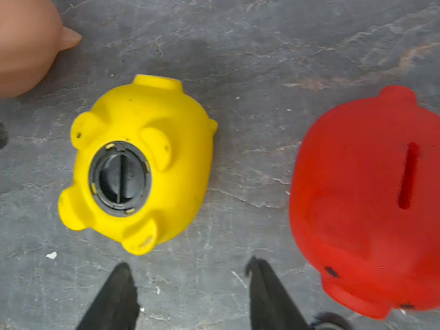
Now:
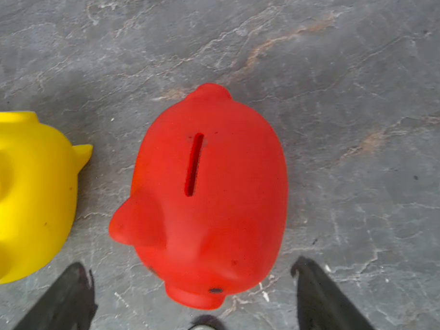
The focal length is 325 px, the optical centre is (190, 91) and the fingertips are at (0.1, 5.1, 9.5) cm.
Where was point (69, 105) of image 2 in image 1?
[189, 75]
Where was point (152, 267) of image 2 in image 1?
[328, 267]
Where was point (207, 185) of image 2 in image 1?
[425, 201]
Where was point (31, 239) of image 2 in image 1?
[182, 210]
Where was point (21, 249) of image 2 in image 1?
[174, 218]
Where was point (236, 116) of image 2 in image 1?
[439, 128]
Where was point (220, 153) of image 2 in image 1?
[437, 168]
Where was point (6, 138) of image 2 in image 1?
[167, 106]
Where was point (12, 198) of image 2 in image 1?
[176, 169]
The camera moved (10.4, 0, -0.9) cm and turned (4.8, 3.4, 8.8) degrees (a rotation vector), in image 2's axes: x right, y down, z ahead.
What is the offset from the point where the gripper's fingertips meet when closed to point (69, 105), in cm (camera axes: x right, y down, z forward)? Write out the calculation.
In image 1: (189, 75)
Lens distortion: small
With the camera's turn undone = (189, 75) rotated by (-4.8, -3.4, -8.8) degrees = (169, 104)
Shift in x = 169 - 69 = 100 px
Pixels from centre = 169 - 190 = -21 px
Depth = (focal length * move right - pixels from centre * move ahead) / shift = (325 * 10.4 - (-21) * (-0.9)) / 100 = (3380 - 18.9) / 100 = 3361.1 / 100 = 33.6 cm
Right of the camera = (x - centre x) * depth / focal length = (69 - 190) * 33.6 / 325 = -12.5 cm
Down from the camera = (y - centre y) * depth / focal length = (105 - 91) * 33.6 / 325 = 1.4 cm
Offset = (right, down, depth) - fingertips = (-12.5, 1.4, 33.6) - (0.1, 5.1, 9.5) = (-12.6, -3.7, 24.1) cm
Would the fingertips close on that exact spot? no
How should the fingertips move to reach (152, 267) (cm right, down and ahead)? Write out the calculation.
In image 1: (328, 267)
Lens distortion: small
With the camera's turn undone = (328, 267) rotated by (-4.8, -3.4, -8.8) degrees = (339, 276)
Shift in x = 339 - 152 = 187 px
Pixels from centre = 339 - 190 = 149 px
Depth = (focal length * move right - pixels from centre * move ahead) / shift = (325 * 10.4 - 149 * (-0.9)) / 187 = (3380 - (-134.1)) / 187 = 3514.1 / 187 = 18.8 cm
Right of the camera ~ -2.2 cm
Down from the camera ~ 9.5 cm
Offset = (right, down, depth) - fingertips = (-2.2, 9.5, 18.8) - (0.1, 5.1, 9.5) = (-2.3, 4.4, 9.3) cm
Would the fingertips close on that exact spot? no
